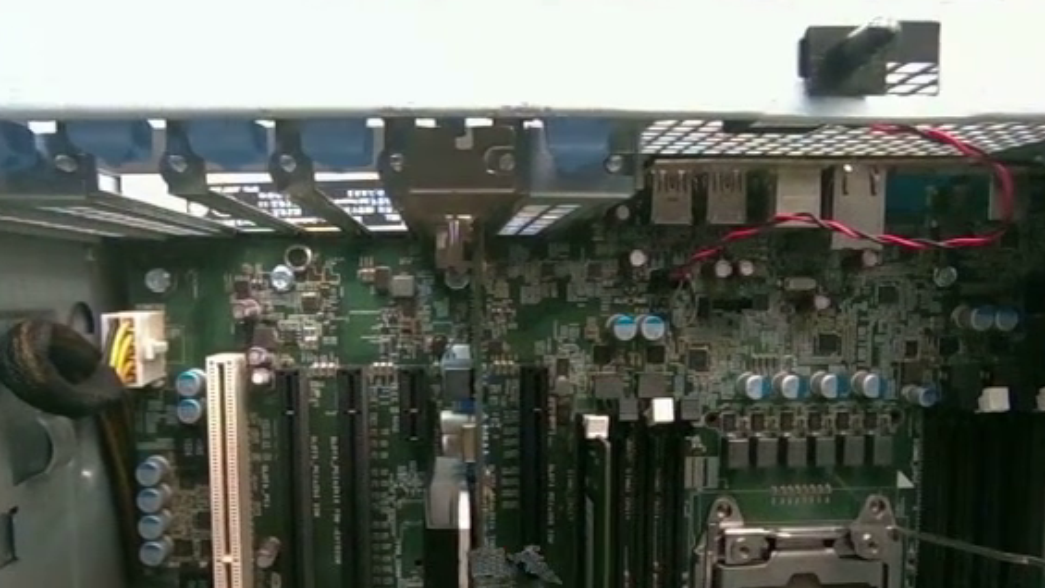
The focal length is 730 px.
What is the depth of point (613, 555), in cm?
25.2
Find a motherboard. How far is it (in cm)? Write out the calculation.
Pixel: (672, 429)
Edges: (137, 418), (921, 436)
Size in the image = √((921 - 137)² + (436 - 418)²) = 784 px
Physical size ≈ 27.4 cm
Distance from the camera = focal length · physical size / size in the image = 730 · 27.4 / 784 = 25.5 cm
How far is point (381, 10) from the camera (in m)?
0.095
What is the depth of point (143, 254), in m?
0.242
